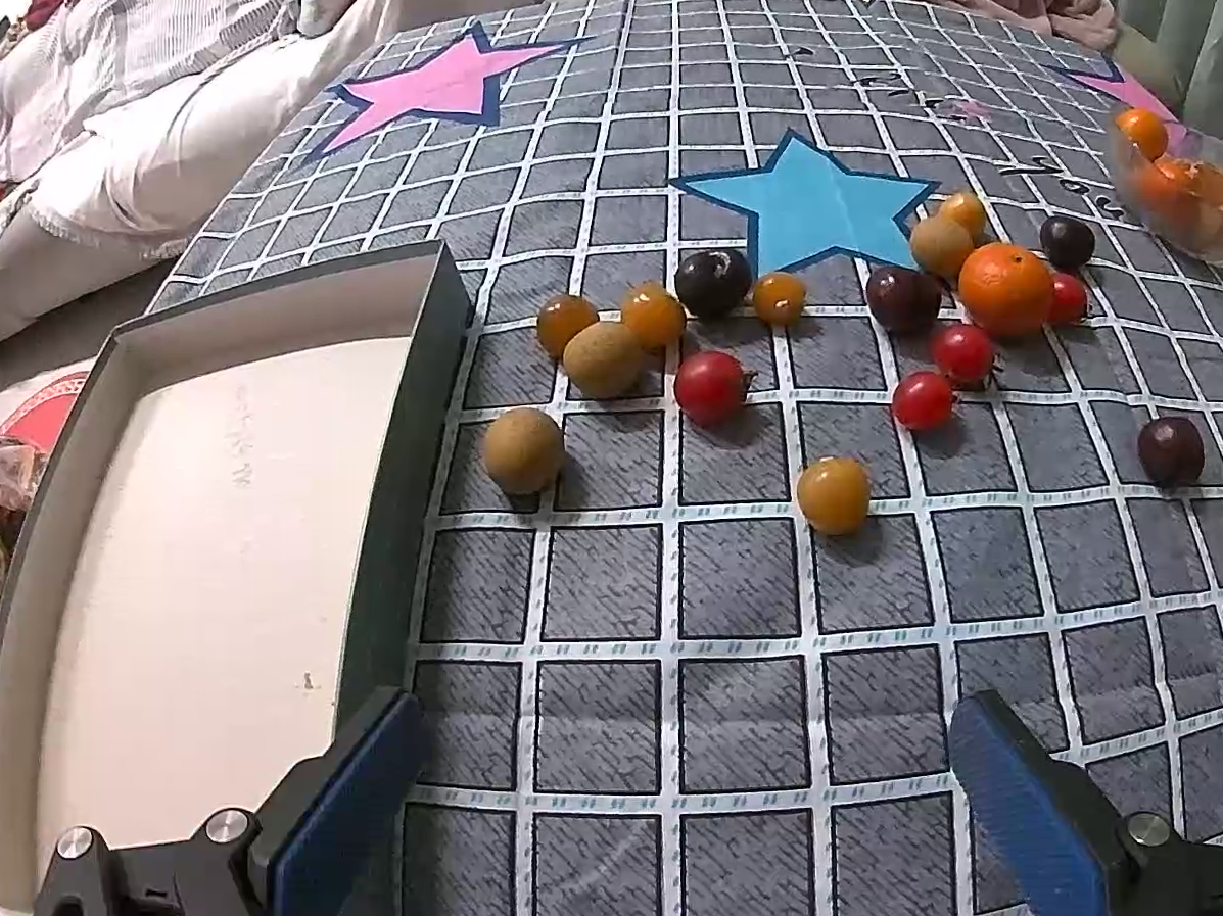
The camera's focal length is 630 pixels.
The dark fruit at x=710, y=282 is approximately three centimetres in width.
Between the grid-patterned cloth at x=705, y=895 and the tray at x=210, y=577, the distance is twenty centimetres.
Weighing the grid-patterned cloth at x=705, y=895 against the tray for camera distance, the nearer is the grid-patterned cloth.
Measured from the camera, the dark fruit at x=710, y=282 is twenty-one centimetres away.
